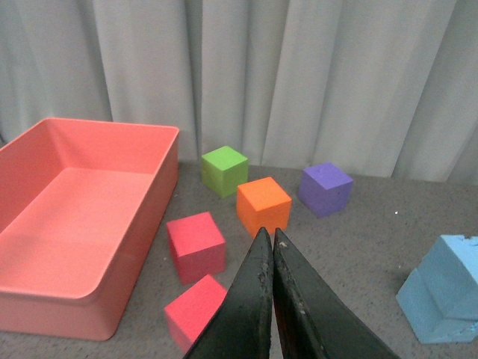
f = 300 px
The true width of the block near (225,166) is 8.3 centimetres.
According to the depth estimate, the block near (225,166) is 50.8 centimetres from the camera.
